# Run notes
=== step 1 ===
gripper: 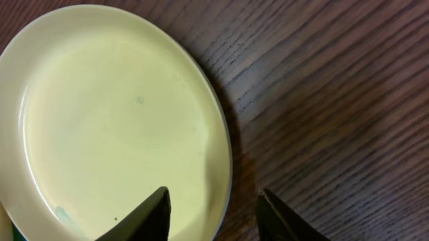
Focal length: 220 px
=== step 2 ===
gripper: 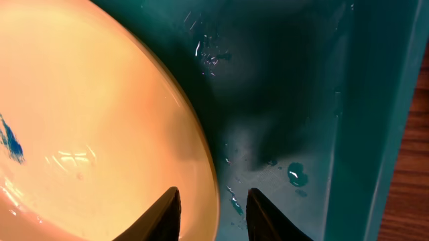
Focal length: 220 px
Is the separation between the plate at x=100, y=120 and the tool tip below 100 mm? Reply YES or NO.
YES
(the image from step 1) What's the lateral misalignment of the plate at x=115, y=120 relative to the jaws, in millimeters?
left 68 mm
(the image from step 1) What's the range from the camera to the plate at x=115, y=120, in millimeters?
151 mm
